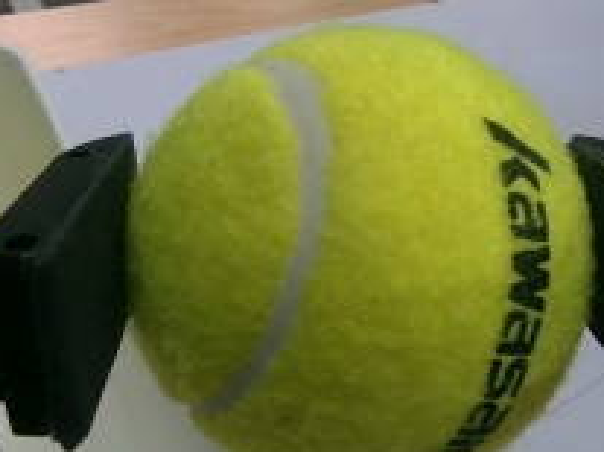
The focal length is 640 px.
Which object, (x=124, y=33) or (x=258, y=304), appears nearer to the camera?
(x=258, y=304)

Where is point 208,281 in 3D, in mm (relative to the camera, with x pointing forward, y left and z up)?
(83, 12, -7)

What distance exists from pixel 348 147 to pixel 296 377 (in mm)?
30

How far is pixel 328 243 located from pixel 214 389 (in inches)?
1.07

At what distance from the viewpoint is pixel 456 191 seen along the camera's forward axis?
7.7 centimetres

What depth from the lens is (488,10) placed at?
51.6 centimetres

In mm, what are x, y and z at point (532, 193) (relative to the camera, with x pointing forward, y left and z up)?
(81, -30, 4)

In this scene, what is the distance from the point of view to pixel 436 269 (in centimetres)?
7.5

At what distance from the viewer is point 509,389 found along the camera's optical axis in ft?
0.269

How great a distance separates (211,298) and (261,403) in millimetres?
15

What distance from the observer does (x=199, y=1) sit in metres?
0.495

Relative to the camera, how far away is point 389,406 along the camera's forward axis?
0.078 meters

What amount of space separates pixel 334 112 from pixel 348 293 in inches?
0.89

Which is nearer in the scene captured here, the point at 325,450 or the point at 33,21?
the point at 325,450

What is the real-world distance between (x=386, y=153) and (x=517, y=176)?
1.8cm

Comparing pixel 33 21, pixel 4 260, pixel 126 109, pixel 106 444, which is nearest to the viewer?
pixel 4 260

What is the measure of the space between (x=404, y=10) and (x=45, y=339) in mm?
467

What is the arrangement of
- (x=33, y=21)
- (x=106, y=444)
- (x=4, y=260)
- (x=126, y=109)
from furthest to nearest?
(x=33, y=21), (x=126, y=109), (x=106, y=444), (x=4, y=260)

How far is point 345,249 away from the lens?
76 millimetres

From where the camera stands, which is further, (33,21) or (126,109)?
(33,21)

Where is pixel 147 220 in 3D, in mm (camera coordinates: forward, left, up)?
(92, 22, 1)

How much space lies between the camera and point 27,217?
3.23 inches

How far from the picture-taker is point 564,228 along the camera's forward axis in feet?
0.274
